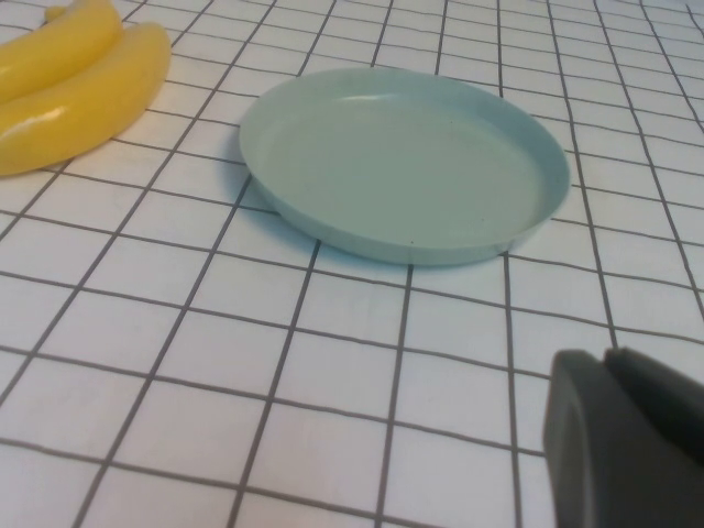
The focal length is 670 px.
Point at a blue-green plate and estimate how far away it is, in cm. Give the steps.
Position in the image: (402, 154)
Endpoints: (238, 134), (564, 199)
Apparent size = √((564 - 238)² + (199 - 134)²) = 332 px
Real size ≈ 18.8 cm
Distance from the camera = focal length · real size / apparent size = 670 · 18.8 / 332 = 37.9 cm
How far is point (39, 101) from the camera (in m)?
0.360
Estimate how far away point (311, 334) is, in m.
0.305
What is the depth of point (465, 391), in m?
0.287
